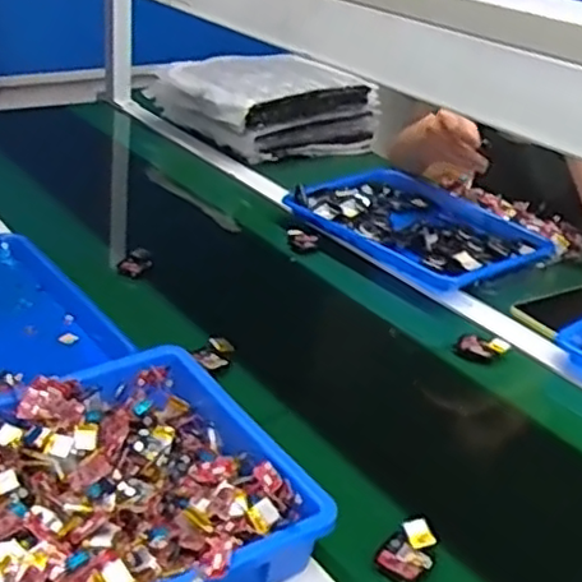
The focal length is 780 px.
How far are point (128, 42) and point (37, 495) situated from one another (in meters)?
1.06

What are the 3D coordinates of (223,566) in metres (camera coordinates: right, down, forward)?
(-0.042, 0.172, 0.490)

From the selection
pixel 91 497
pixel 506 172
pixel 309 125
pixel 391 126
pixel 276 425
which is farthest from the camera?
pixel 391 126

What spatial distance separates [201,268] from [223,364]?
1.962ft

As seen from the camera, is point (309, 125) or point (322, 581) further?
point (309, 125)

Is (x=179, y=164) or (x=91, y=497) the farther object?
(x=179, y=164)

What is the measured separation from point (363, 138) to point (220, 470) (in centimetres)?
92.0

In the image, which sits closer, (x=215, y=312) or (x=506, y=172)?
(x=506, y=172)

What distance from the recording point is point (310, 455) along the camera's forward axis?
0.71m

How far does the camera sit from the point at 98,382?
2.132 feet

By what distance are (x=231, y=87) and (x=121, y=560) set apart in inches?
36.77

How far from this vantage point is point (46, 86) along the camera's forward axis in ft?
6.31

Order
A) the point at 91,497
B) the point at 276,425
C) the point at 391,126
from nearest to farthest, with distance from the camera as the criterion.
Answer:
the point at 91,497
the point at 276,425
the point at 391,126

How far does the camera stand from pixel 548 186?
1167mm

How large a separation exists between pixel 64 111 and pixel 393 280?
88.2cm

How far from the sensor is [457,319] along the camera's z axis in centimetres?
89.2

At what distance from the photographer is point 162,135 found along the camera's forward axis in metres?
1.41

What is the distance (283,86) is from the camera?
1.28m

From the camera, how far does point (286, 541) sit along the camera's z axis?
526 mm

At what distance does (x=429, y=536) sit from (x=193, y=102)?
925mm

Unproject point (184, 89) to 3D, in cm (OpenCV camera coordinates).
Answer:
(-18.3, -34.5, 131.9)

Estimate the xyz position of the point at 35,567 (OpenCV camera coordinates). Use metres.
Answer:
(-0.164, 0.176, 0.497)

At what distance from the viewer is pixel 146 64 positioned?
157.1cm
